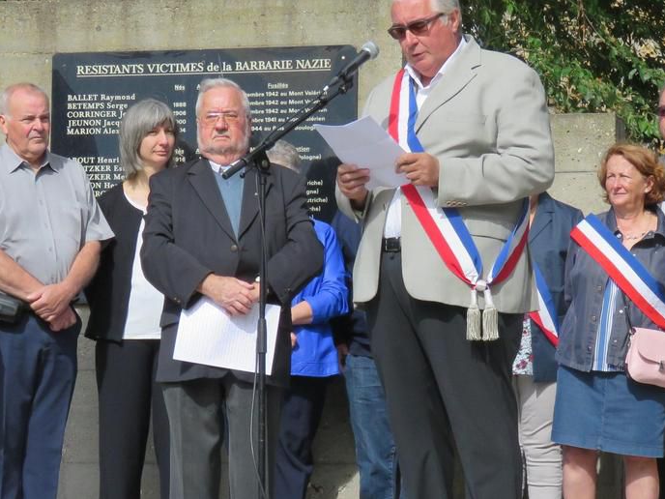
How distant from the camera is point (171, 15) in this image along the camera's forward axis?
30.3 feet

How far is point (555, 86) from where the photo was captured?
13993 millimetres

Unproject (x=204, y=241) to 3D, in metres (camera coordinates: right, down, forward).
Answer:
(-0.50, -0.03, 7.31)

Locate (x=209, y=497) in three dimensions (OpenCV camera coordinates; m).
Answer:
(-0.48, 0.97, 7.30)

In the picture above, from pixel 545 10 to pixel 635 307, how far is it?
694 cm

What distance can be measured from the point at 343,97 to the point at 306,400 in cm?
148

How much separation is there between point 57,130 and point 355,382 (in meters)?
2.04

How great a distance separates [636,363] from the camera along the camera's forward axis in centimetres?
804

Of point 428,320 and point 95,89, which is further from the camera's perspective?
point 95,89

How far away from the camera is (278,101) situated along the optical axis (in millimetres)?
8994

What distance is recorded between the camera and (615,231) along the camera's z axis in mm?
8330

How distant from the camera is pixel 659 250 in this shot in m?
8.22

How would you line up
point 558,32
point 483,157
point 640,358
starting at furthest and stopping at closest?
point 558,32, point 640,358, point 483,157

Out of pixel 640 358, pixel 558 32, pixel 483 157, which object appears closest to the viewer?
pixel 483 157

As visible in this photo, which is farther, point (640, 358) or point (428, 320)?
point (640, 358)

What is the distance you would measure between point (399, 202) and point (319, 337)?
199cm

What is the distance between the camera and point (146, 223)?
293 inches

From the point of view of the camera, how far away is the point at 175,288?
717 centimetres

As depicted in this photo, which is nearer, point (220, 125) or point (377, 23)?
point (220, 125)

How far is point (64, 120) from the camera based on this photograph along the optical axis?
30.5 feet

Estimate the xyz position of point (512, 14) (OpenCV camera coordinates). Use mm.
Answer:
(1377, -1791, 14160)

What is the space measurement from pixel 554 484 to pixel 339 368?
1.12 m

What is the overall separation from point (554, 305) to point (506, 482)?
2.11 metres
